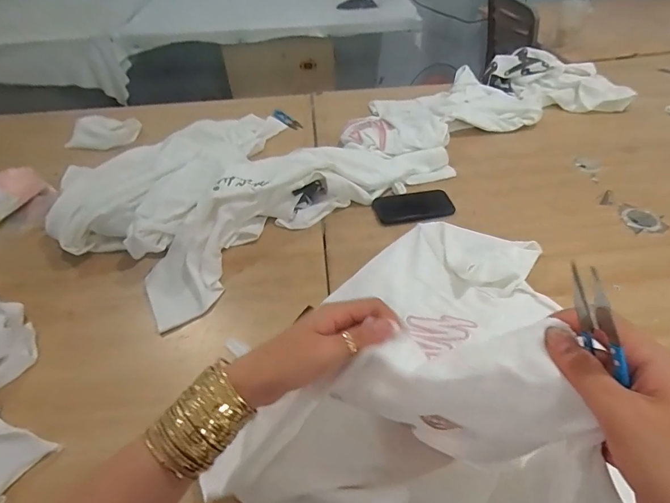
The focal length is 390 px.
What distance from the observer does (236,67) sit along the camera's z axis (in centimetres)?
193.1

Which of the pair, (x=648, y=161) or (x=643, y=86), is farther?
(x=643, y=86)

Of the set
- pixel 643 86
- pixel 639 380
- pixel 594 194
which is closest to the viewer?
pixel 639 380

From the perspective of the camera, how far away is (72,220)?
699 millimetres

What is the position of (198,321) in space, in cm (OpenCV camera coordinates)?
(-20.5, 10.7, 61.6)

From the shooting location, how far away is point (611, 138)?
88.8 centimetres

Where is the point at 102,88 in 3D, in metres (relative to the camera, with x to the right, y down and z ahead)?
(-0.948, -0.667, 1.688)

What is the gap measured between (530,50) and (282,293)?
0.988 m

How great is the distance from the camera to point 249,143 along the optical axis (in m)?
0.947

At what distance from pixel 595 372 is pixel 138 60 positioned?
1999mm

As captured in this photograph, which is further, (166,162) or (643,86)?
(643,86)

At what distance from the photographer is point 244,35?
180.8 cm

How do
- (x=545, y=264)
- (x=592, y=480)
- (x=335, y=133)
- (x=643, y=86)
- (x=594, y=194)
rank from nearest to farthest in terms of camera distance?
(x=592, y=480)
(x=545, y=264)
(x=594, y=194)
(x=335, y=133)
(x=643, y=86)

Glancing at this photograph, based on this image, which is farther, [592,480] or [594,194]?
[594,194]

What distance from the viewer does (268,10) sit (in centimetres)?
178.5

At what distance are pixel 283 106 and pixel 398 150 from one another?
1.522ft

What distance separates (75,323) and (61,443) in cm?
18.8

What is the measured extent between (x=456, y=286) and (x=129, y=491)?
48.1cm

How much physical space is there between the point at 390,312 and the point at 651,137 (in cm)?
97.5

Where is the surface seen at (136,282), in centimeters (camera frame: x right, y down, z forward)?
(-33.8, 5.4, 70.0)

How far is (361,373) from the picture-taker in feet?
0.994

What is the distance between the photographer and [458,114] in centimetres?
92.7

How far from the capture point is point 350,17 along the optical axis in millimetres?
1813
